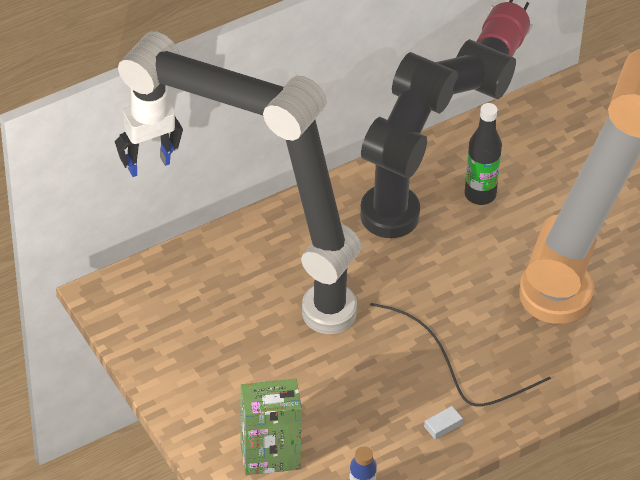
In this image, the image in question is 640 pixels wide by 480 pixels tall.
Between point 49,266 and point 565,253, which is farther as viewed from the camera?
point 49,266

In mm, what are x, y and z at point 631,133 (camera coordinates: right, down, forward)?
(510, -174, 4486)

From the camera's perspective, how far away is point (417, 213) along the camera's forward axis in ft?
16.479

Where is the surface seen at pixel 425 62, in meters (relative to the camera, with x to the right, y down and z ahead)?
(0.189, -0.317, 4.897)

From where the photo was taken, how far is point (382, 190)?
496.2 cm

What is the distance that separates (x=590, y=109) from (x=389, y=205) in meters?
0.503

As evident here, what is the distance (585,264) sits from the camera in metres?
4.830

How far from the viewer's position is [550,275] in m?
4.823

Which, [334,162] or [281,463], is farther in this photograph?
[334,162]

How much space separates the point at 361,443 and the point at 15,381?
120.4 centimetres

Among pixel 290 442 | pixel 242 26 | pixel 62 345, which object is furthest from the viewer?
pixel 62 345

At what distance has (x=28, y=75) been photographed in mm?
6259

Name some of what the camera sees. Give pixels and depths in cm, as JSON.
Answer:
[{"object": "bottle", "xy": [363, 465], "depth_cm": 458.3}]

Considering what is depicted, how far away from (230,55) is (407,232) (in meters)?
0.459

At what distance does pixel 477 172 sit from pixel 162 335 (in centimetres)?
65.6

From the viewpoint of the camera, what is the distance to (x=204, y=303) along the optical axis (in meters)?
4.921

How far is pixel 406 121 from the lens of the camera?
4883 mm

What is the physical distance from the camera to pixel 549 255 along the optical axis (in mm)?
4798
